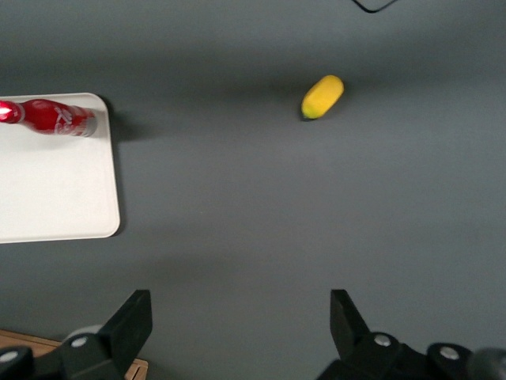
### What is the remaining forward travel for the fingers to reach the yellow oval fruit @ (326, 93)? No need to be exact.
0.39 m

### find the forward offset of the bottle @ (46, 116) from the fingertips along the gripper's pointing direction
No need to be exact.
0.29 m

### how far left-right is the bottle @ (46, 116) relative to the hand
No need to be exact.
0.29 m left

### How far across, left or right, is the yellow oval fruit @ (326, 93) from the jaws? No need to be exact.
0.13 m right

